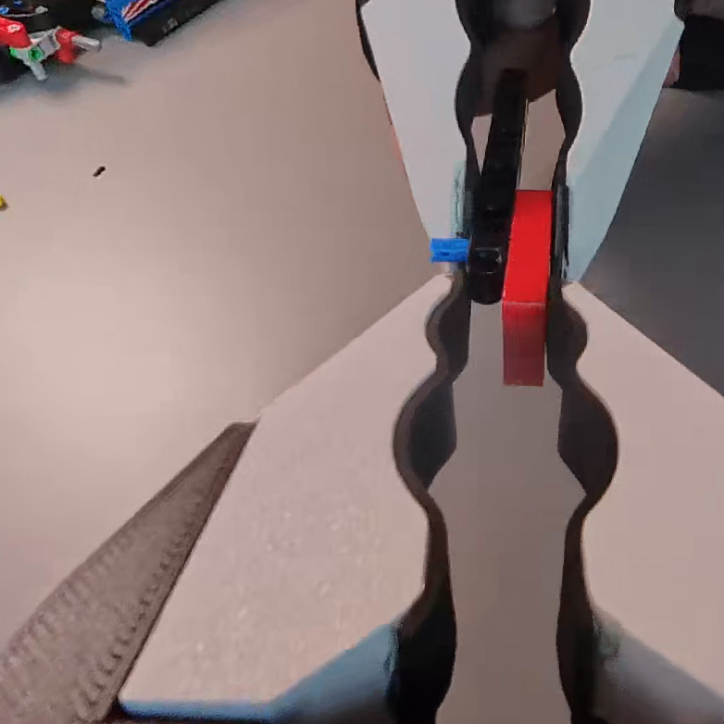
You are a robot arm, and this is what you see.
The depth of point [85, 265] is 11.7 in.
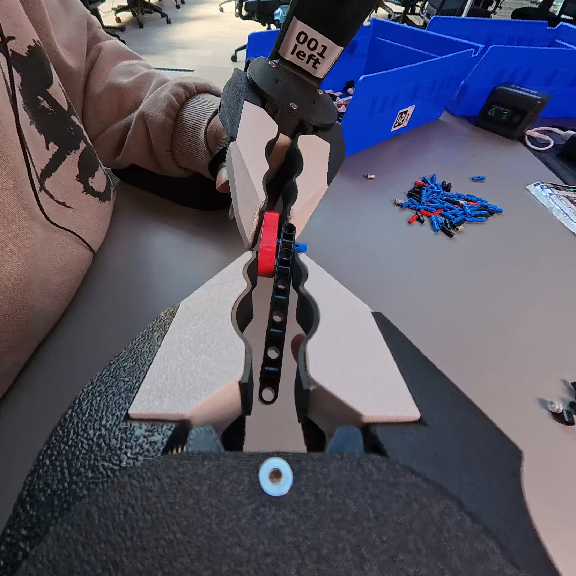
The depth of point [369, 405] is 2.6 in.
